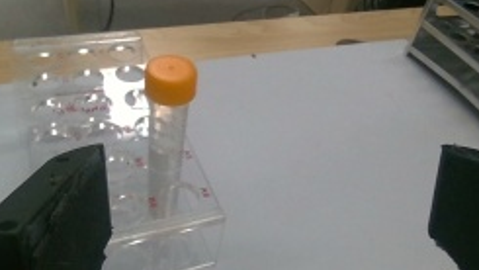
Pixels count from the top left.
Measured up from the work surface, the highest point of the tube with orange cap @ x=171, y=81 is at 0.12 metres.
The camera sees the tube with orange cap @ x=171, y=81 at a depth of 0.16 metres.
